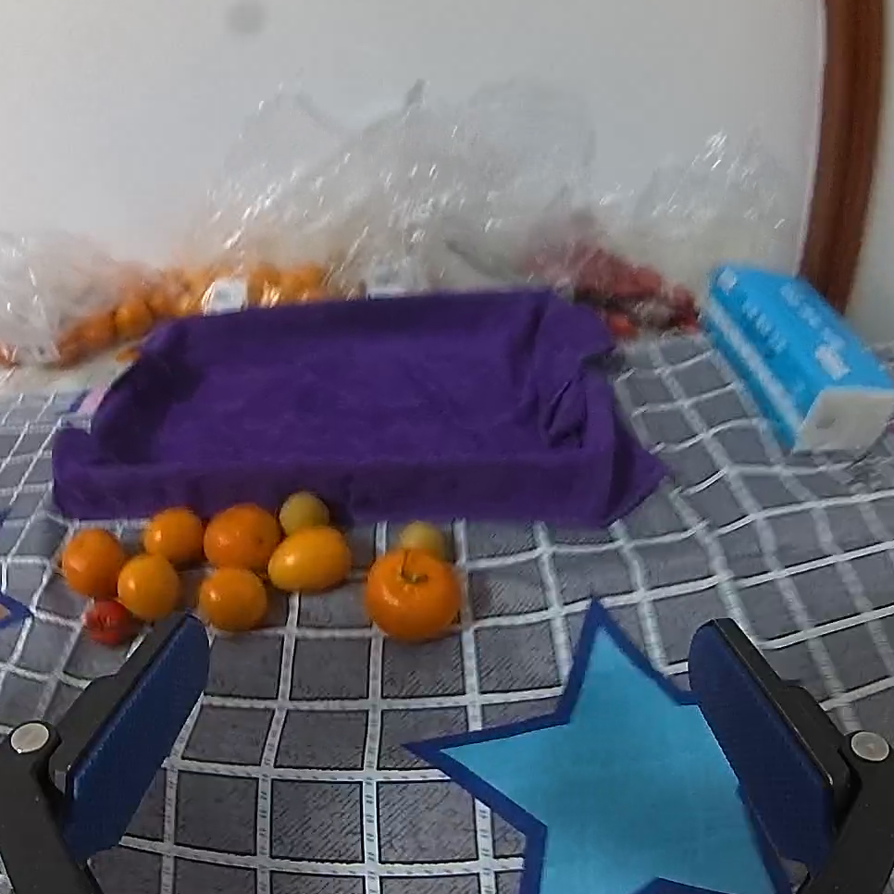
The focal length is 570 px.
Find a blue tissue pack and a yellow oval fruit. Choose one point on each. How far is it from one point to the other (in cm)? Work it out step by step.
Blue tissue pack: at (825, 392), depth: about 29.1 cm
Yellow oval fruit: at (310, 560), depth: about 26.9 cm
Gap in the image plane: about 30.9 cm
Depth gap = 29.1 - 26.9 = 2.2 cm
Straight-line distance = sqrt(gap in the image plane^2 + depth gap^2) = sqrt(30.9^2 + 2.2^2) = 31.0 cm
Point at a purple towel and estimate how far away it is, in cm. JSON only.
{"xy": [428, 405], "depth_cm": 38.7}
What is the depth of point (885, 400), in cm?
29.7
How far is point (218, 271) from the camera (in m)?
0.51
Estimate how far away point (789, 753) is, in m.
0.06
